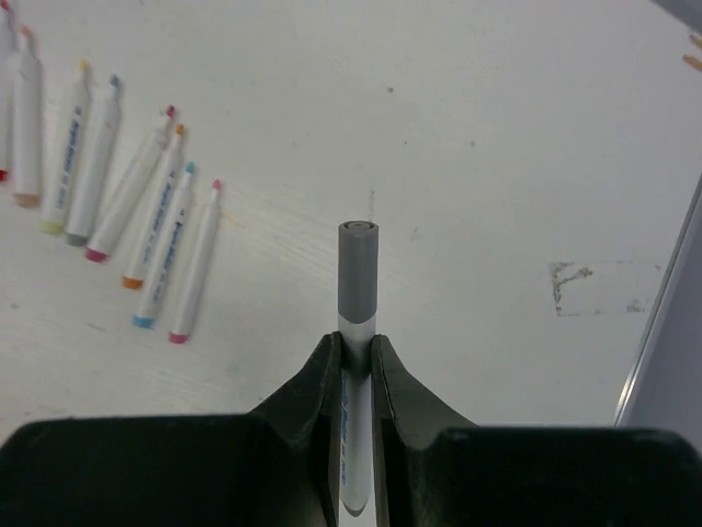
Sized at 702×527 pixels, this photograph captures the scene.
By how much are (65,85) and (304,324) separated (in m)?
0.220

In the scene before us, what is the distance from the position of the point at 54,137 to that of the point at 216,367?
0.180m

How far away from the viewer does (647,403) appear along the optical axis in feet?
1.241

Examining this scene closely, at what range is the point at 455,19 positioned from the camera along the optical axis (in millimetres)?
332

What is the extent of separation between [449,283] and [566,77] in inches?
7.85

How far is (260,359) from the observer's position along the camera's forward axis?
0.300 metres

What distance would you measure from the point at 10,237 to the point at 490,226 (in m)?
0.330

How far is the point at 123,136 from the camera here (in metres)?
0.281

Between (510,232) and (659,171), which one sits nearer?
(510,232)

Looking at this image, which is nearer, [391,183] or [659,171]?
[391,183]

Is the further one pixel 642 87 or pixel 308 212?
pixel 642 87

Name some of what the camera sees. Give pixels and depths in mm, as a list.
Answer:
- grey cap (358, 269): 127 mm

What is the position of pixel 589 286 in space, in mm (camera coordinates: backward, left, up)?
(-357, -192, -13)

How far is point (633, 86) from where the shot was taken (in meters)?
0.367

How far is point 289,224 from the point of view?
0.304 metres

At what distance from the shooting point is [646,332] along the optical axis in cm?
37.2

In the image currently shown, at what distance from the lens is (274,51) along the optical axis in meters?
0.302

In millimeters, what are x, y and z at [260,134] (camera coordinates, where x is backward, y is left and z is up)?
(-300, 69, 95)
